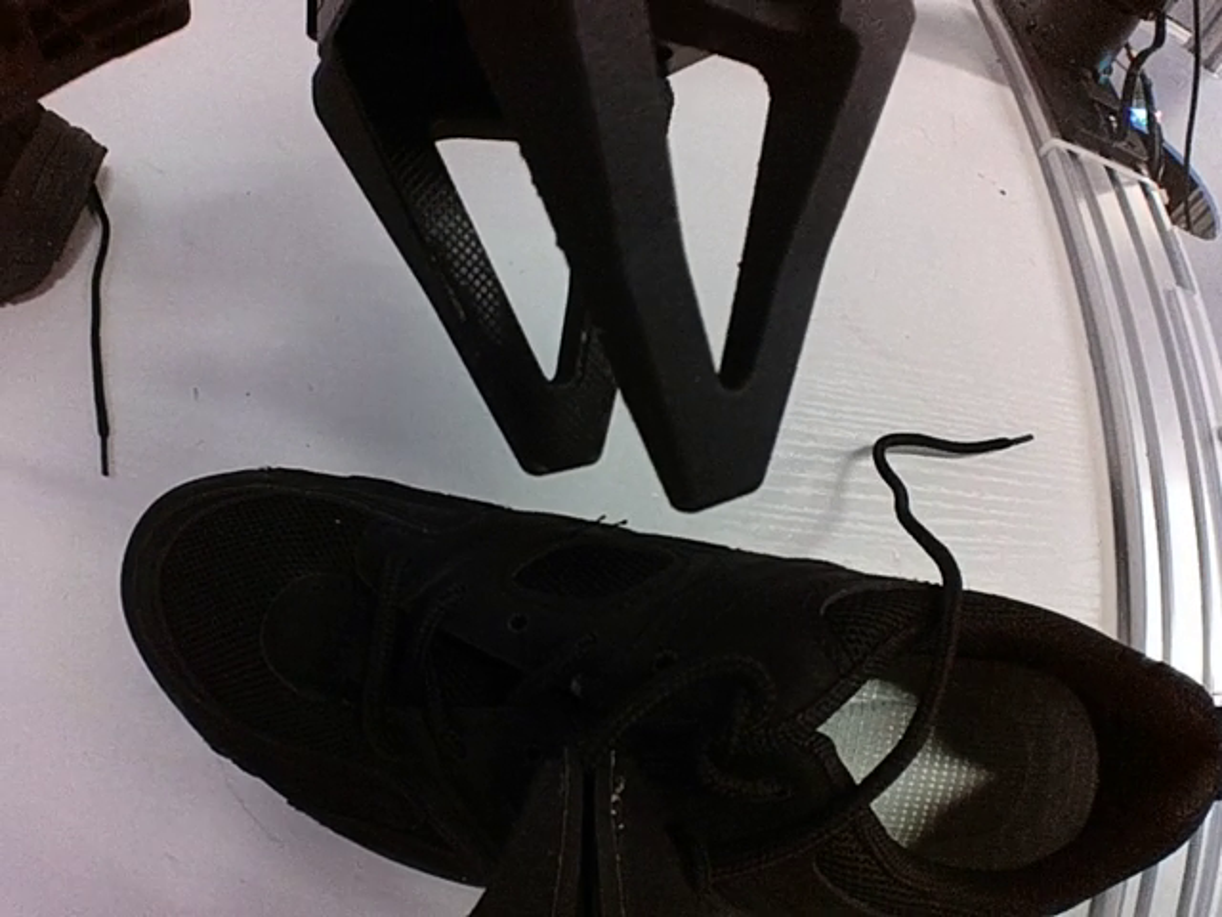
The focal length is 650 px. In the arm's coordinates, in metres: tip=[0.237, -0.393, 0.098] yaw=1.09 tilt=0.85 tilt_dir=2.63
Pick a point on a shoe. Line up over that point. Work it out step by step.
Shoe: pixel (524, 736)
Spot straight below the gripper: (587, 746)
Error right in the picture ≈ -0.013 m
Error up in the picture ≈ 0.006 m
Picture right, in the arm's axes = (cos(yaw), sin(yaw)) = (cos(1.09), sin(1.09)) = (0.462, 0.887)
Picture up, in the arm's axes = (-sin(yaw), cos(yaw)) = (-0.887, 0.462)
Move = error right · picture right + error up · picture up = -0.013 · (0.462, 0.887) + 0.006 · (-0.887, 0.462) = (-0.011, -0.009) m
Target = tip + move = (0.237, -0.393) + (-0.011, -0.009) = (0.226, -0.402) m
Length of the move = √((-0.011)² + (-0.009)²) = 0.014 m
Lined up before the move (within 0.02 m)? 0.014 < 0.02, so yes
